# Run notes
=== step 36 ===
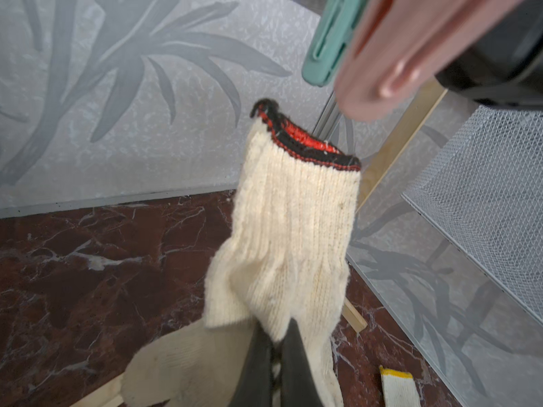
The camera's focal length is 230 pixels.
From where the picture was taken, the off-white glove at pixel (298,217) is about nine centimetres away.
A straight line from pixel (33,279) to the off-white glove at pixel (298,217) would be thirty-seven centimetres long.
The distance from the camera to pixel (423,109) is twenty-six centimetres.
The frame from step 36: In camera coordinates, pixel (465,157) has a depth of thirty-eight centimetres.
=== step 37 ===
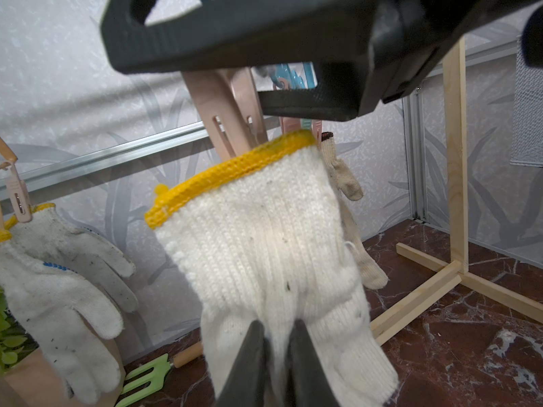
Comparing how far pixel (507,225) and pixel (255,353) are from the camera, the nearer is pixel (255,353).
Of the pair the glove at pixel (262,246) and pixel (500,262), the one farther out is pixel (500,262).
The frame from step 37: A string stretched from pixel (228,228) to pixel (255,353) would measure four centimetres.
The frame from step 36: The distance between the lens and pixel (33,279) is twenty-nine centimetres.
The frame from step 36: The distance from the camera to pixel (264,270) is nine centimetres.
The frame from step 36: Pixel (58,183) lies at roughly thirty-six centimetres from the camera.
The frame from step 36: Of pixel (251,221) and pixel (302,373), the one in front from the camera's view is pixel (302,373).
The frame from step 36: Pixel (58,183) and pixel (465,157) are sixty-six centimetres apart.
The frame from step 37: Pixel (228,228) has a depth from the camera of nine centimetres.
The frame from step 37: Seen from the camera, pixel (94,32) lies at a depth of thirty-nine centimetres.
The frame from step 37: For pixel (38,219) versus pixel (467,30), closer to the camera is pixel (467,30).
